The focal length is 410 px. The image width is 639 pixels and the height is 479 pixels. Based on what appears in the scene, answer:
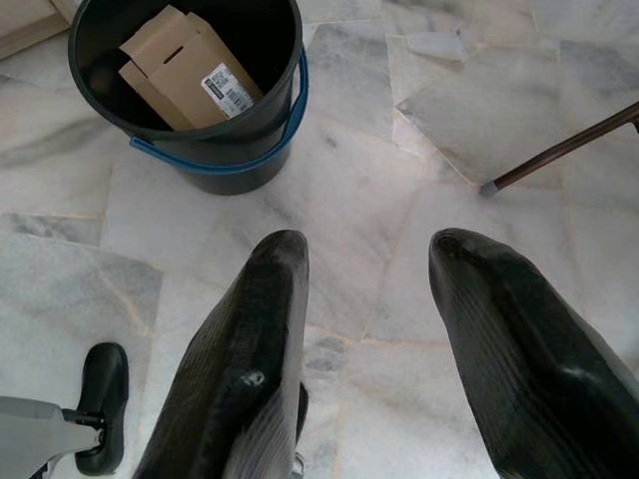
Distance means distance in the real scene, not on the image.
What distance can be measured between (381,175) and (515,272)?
2.384 ft

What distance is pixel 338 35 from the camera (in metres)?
0.854

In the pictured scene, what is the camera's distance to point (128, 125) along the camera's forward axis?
0.465 m

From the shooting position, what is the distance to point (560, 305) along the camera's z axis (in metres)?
0.061

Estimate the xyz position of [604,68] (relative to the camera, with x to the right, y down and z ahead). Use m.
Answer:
(0.604, -0.342, 0.854)

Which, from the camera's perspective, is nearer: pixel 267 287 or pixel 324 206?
pixel 267 287

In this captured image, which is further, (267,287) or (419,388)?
(419,388)

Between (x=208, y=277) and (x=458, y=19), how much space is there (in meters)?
0.748

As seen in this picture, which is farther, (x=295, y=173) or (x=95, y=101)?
(x=295, y=173)

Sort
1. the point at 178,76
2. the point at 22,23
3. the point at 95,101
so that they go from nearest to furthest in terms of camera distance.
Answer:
the point at 95,101, the point at 178,76, the point at 22,23

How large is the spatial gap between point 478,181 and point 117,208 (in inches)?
27.01

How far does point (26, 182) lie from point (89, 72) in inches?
14.55

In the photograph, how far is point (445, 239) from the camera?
0.293 feet

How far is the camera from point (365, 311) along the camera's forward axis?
71.2cm

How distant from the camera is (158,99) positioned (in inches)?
24.15

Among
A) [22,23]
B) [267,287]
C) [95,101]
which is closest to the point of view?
[267,287]

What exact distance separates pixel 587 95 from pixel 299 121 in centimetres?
64.6

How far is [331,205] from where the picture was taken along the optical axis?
0.763 meters

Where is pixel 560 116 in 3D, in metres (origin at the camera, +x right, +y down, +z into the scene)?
(0.494, -0.233, 0.824)

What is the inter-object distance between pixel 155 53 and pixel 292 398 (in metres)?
0.654

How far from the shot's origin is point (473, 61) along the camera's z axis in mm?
845

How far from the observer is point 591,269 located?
75.0cm

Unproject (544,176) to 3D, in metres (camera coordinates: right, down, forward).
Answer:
(0.442, -0.107, 0.790)
